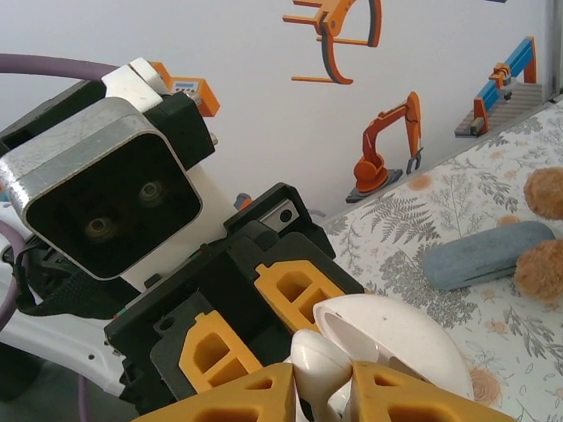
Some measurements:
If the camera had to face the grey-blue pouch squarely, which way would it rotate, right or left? Right
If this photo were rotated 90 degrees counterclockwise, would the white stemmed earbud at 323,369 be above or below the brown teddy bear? Below
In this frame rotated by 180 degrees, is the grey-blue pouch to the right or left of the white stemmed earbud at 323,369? Left
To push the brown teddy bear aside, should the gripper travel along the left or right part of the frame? Right
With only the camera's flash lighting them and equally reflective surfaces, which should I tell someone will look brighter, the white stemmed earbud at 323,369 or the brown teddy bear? The white stemmed earbud
